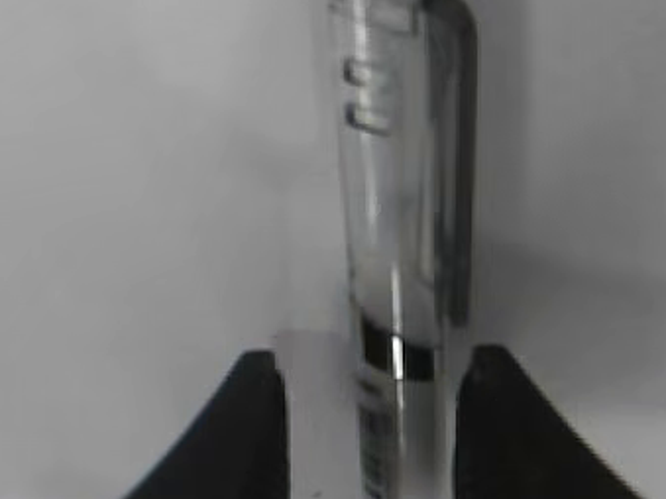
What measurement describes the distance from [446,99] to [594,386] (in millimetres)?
46

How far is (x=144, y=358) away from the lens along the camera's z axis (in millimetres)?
133

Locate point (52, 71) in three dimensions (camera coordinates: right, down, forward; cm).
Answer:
(-3.3, -2.1, 11.5)

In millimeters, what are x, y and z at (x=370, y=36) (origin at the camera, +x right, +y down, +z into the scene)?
(4, -22, 100)

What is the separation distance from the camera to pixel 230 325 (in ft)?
0.424

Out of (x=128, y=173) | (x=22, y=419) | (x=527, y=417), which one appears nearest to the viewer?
(x=527, y=417)

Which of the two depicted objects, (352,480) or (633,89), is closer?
(633,89)

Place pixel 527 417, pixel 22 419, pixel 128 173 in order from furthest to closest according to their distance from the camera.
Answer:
pixel 22 419, pixel 128 173, pixel 527 417

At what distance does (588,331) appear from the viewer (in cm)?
12.4

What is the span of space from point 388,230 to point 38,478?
0.070 meters

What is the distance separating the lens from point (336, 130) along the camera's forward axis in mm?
114

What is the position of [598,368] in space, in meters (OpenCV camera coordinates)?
(0.035, 0.015, 0.126)

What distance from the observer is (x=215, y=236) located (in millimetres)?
123

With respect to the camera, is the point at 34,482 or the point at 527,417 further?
the point at 34,482

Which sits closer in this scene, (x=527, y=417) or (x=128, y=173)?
(x=527, y=417)

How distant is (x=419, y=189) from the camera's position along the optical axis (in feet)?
0.355

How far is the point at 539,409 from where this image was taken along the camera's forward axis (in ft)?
0.330

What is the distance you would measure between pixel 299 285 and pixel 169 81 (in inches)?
1.22

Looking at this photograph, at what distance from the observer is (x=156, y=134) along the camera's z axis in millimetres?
117

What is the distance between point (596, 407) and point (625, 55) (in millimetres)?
49

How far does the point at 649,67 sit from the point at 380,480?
0.202ft

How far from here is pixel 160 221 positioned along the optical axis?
0.123m
